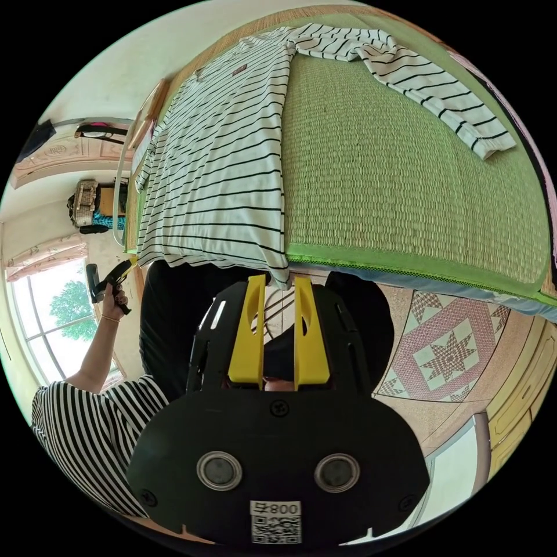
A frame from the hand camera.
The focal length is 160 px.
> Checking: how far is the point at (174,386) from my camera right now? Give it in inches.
Looks like 10.1 inches.
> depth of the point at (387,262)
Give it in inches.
Depth: 5.1 inches.
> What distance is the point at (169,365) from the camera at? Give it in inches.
That's 11.4 inches.
